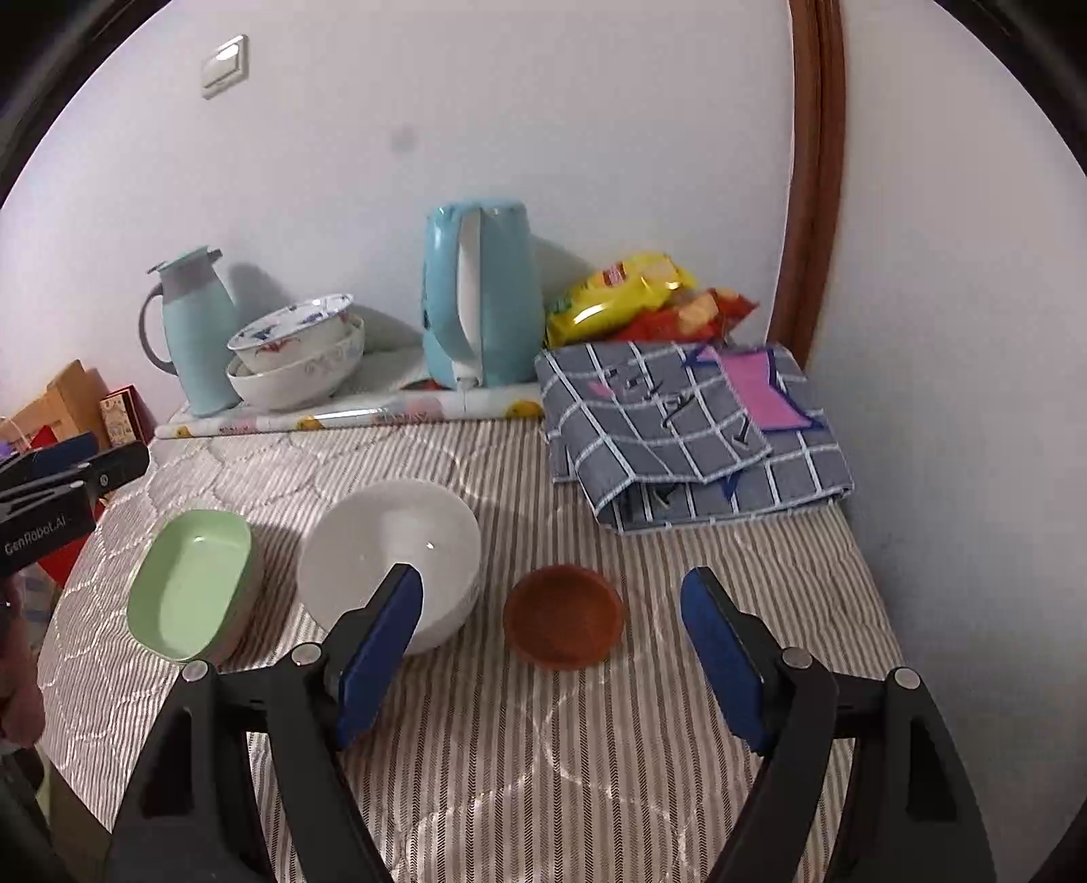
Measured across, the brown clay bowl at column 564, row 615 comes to seven centimetres.
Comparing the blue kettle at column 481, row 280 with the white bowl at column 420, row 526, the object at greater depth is the blue kettle.
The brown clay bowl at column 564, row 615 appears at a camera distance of twenty-five centimetres.
